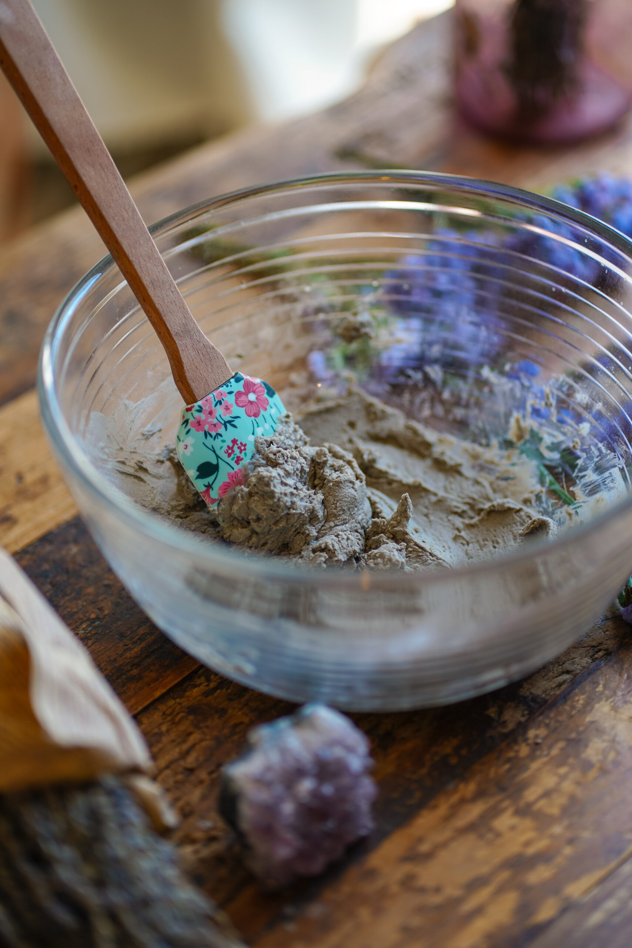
### Could you figure out which of the purple amethyst crystal near (x=299, y=794) and the spatula head near (x=226, y=433) is farther away?
spatula head

### Before I pick it up, is the purple amethyst crystal near (x=299, y=794) wider than 10 cm? Reply YES or NO.
NO

### What distance separates the purple amethyst crystal near (x=299, y=794) from the spatula head near (x=226, y=433)? I need it in cm.
15.1

